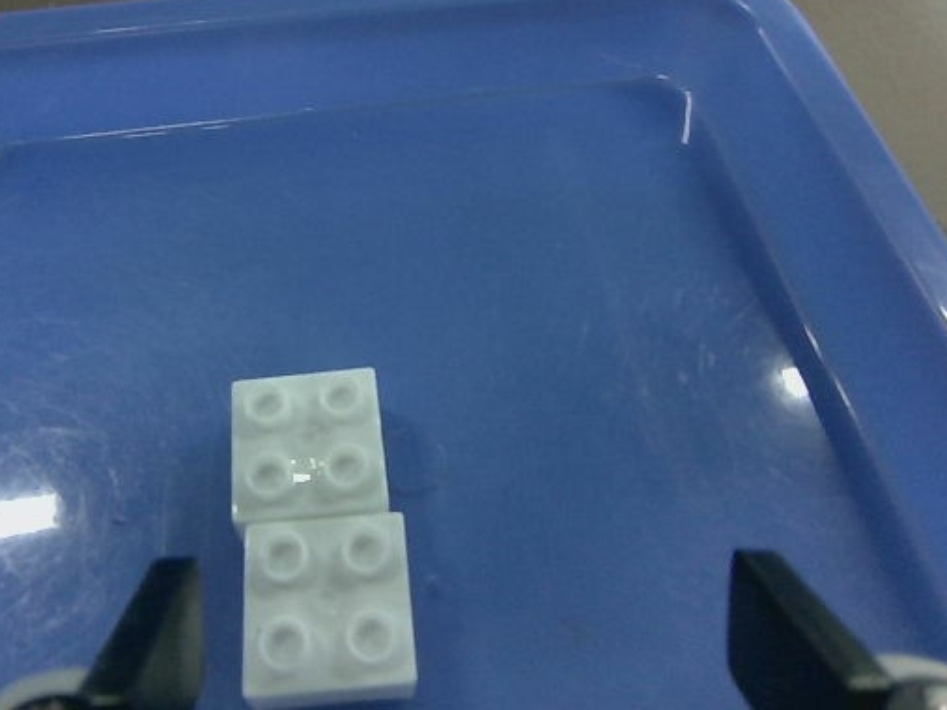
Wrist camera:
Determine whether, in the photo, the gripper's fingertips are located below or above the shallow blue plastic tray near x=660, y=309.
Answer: below
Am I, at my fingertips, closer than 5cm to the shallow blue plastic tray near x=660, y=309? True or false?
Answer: false
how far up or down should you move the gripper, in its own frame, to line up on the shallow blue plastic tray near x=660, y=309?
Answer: 3.7cm up
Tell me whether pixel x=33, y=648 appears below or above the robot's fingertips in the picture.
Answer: below
